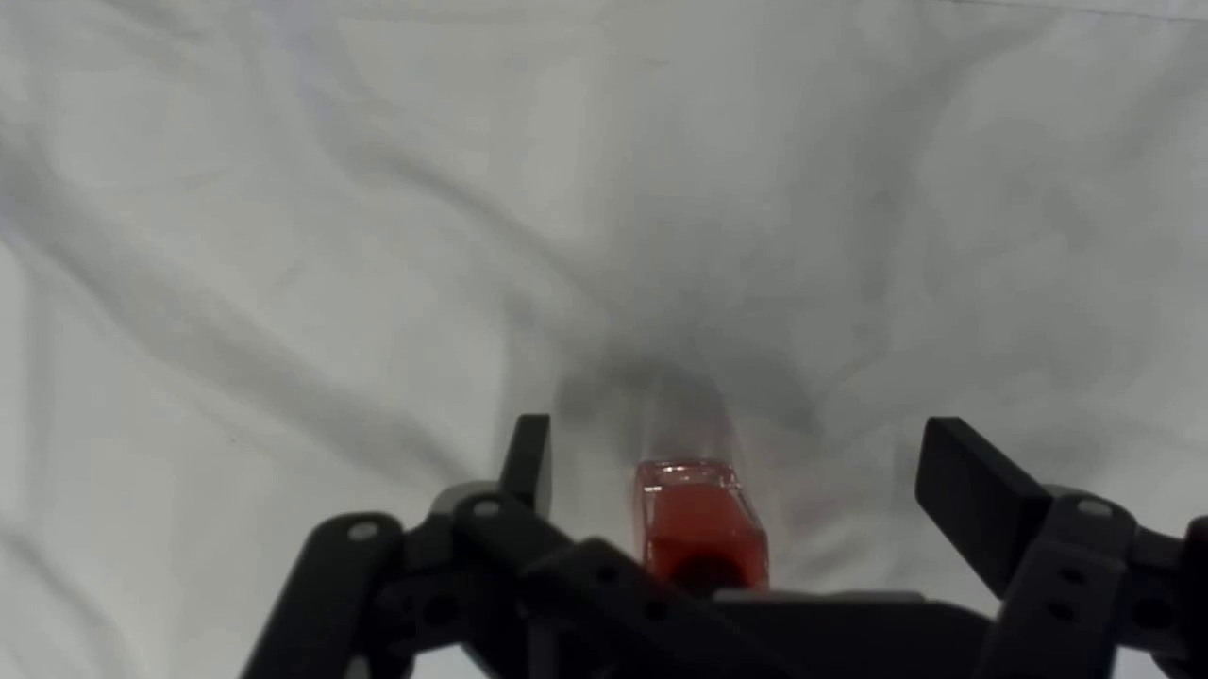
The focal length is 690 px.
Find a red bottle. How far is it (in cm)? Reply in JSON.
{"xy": [702, 538], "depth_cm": 15.3}
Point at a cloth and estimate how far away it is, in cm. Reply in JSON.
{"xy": [392, 218], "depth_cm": 17.9}
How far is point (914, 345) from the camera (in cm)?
18.5
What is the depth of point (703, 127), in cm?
17.5
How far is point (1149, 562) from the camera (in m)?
0.11
